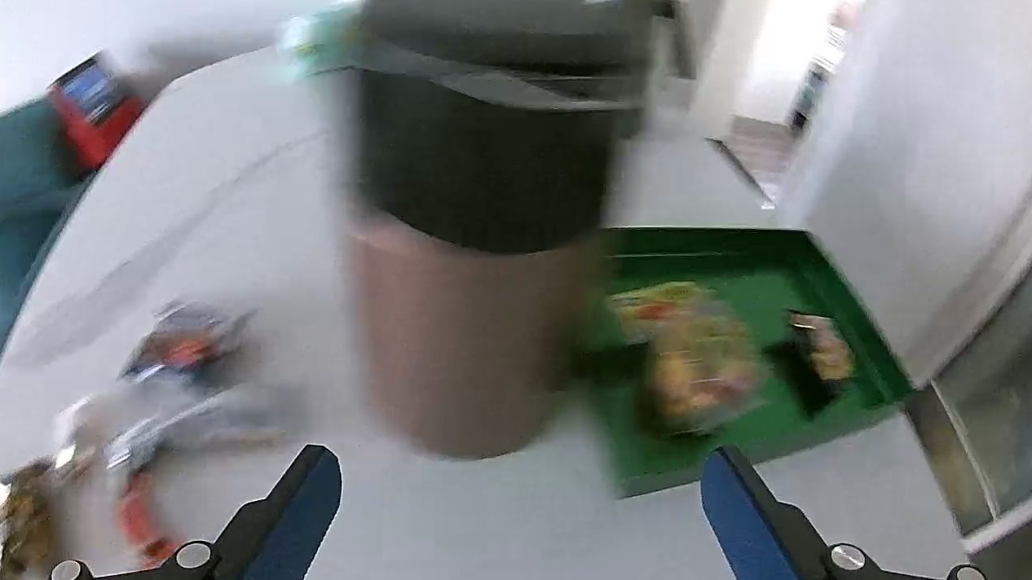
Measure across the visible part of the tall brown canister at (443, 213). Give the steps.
Physical span ≈ 9.9 cm
Opposite edges: (355, 203), (598, 231)
Apparent span = √((598 - 355)² + (231 - 203)²) = 245 px
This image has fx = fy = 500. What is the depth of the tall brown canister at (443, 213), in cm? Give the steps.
Depth = focal length · physical span / apparent span = 500 · 9.9 / 245 = 20.2 cm
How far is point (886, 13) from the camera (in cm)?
98.2
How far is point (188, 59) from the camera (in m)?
0.747
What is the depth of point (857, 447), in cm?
31.9
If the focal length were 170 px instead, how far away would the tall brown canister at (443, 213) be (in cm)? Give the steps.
Depth = focal length · physical span / apparent span = 170 · 9.9 / 245 = 6.9 cm
